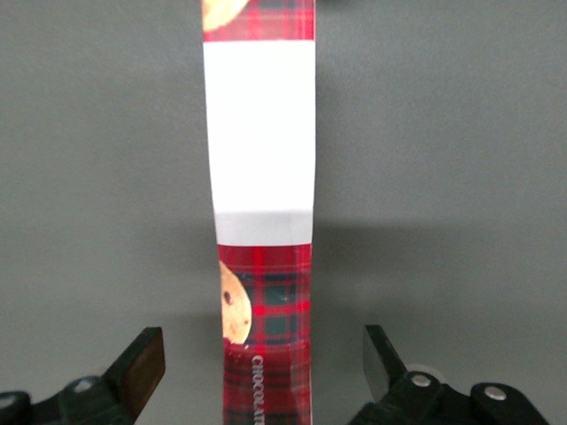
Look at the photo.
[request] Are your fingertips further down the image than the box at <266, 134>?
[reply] yes
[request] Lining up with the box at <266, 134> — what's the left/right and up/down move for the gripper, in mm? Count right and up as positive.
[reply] 4, 88
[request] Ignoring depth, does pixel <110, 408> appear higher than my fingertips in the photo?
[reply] no
